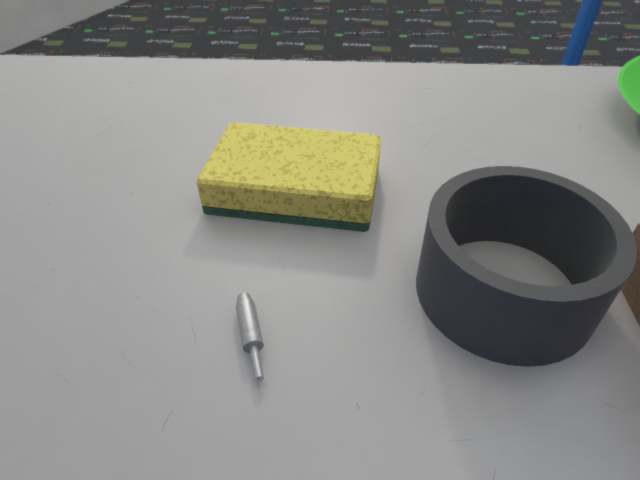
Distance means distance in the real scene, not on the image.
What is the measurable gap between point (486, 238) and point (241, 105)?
8.96 inches

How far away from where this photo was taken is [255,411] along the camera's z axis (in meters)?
0.22

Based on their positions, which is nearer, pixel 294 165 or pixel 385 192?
pixel 294 165

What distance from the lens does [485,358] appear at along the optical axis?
0.778 feet

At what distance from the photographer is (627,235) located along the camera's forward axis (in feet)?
0.75

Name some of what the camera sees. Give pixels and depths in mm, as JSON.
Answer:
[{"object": "plug", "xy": [250, 331], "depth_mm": 238}]

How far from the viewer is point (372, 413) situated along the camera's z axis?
0.717ft

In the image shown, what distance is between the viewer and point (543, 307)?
20.4 cm

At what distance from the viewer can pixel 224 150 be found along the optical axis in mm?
316

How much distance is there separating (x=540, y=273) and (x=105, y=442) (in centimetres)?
23.1

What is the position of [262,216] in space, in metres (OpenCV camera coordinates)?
(-0.035, -0.014, 0.305)

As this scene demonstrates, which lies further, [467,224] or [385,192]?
[385,192]

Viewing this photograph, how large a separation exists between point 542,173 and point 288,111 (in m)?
0.21

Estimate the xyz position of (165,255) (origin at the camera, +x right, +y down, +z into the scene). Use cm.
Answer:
(-8.9, 0.9, 28.9)

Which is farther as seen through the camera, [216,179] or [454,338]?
[216,179]

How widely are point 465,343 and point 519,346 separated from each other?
0.03 metres

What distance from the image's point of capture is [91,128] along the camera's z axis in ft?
1.27

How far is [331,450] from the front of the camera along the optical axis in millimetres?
207
